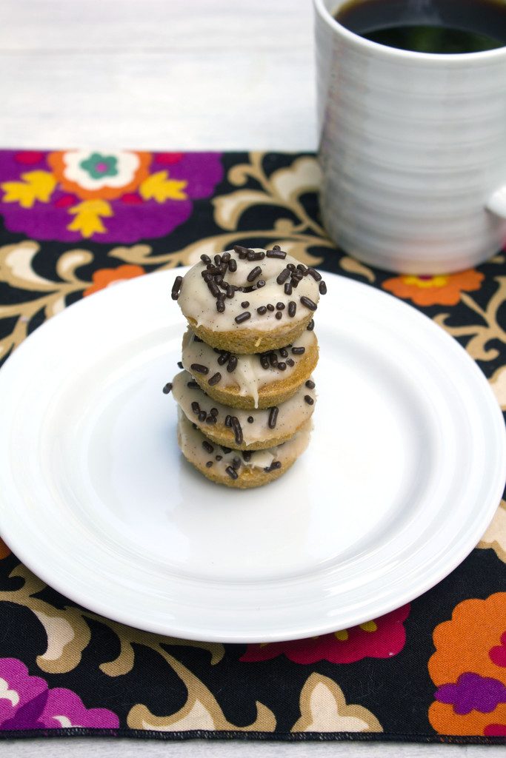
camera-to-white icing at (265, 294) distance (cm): 42.0
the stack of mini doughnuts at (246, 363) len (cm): 7.4
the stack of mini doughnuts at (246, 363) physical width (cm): 4.1
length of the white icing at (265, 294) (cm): 4.3
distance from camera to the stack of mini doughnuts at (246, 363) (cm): 42.9
